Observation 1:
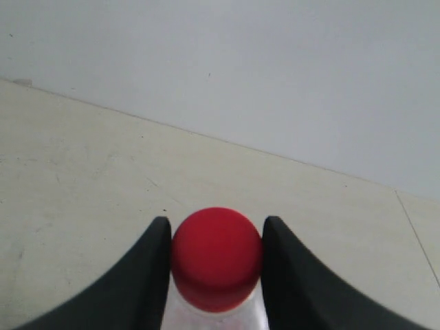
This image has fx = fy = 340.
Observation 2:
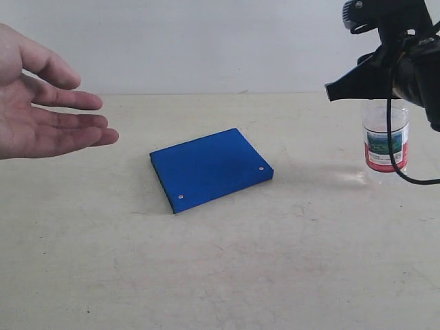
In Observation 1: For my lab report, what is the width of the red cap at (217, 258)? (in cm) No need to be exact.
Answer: 3 cm
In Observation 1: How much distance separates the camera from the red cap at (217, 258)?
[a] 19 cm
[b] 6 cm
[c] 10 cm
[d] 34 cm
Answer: [c]
